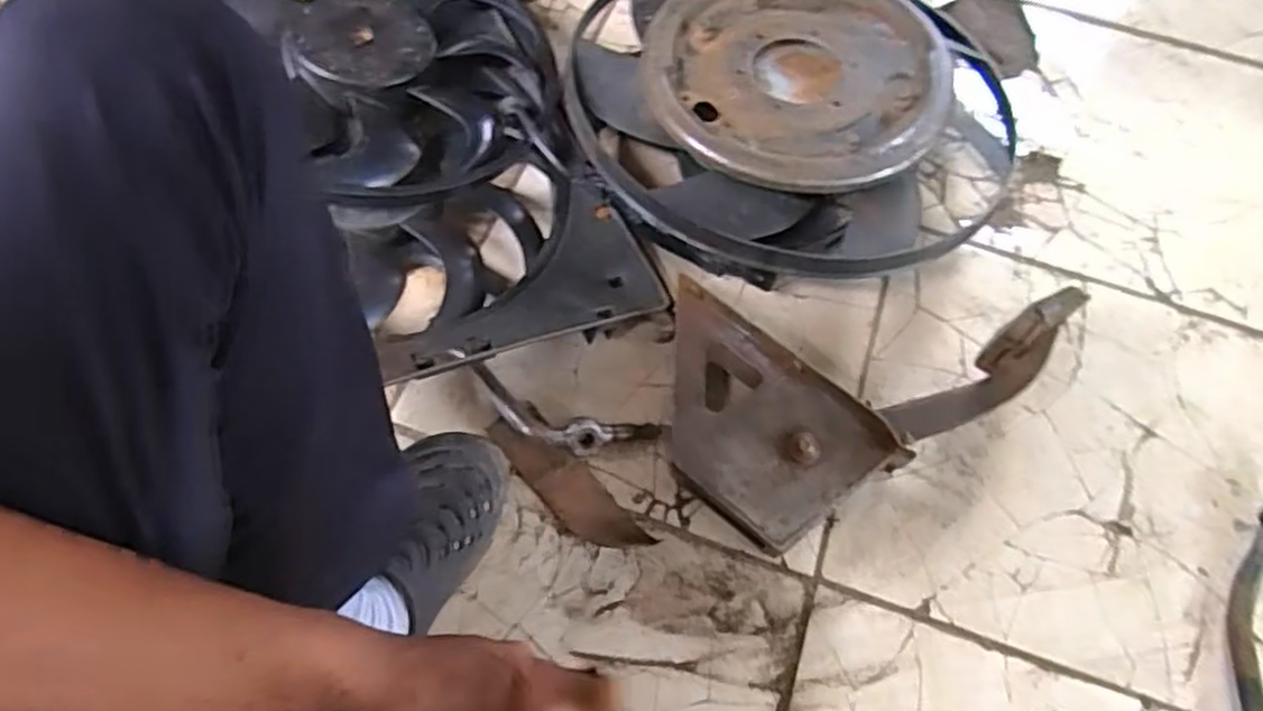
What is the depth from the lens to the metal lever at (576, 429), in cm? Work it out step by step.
Edges: (470, 367), (663, 434)
Real size across the line of sight ≈ 18.7 cm
Apparent size = √((663 − 470)² + (434 − 367)²) = 204 px
Focal length ≈ 790 px
Distance = focal length × real size / apparent size = 790 × 18.7 / 204 = 72.4 cm
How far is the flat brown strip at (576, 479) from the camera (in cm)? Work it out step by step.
Edges: (503, 420), (621, 547)
Real size across the line of sight ≈ 15.5 cm
Apparent size = √((621 − 503)² + (547 − 420)²) = 173 px
Distance = focal length × real size / apparent size = 790 × 15.5 / 173 = 70.8 cm
